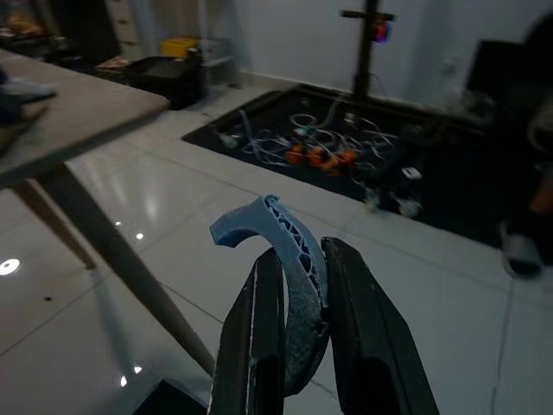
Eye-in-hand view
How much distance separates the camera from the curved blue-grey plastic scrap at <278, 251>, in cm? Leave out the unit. 9.3
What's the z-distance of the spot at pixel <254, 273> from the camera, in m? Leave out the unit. 0.084
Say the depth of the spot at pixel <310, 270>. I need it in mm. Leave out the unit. 86
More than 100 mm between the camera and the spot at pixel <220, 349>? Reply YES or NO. NO
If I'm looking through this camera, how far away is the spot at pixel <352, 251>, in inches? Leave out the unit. 3.5
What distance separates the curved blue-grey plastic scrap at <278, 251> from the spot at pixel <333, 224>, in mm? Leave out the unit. 1195
